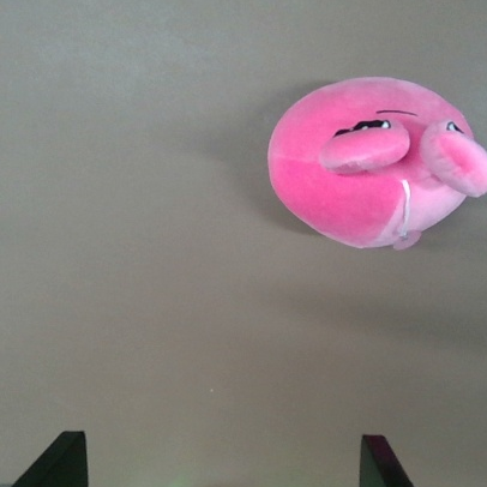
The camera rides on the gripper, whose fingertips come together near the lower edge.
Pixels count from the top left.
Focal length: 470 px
Would the gripper have to move left or right to meet the ear at x=450, y=154? right
Say whether I should move up or down, in my camera's view, to point at the ear at x=450, y=154. up
Compared with the jaws, is the pink toy on the left or the right? right
Would a 20 inches advance of the TCP along its approach vector fall short of the pink toy? Reply YES or NO. NO
Distance from the jaw tips to the ear at x=450, y=154 along the approach axis (inches)? Just the number. 6.4
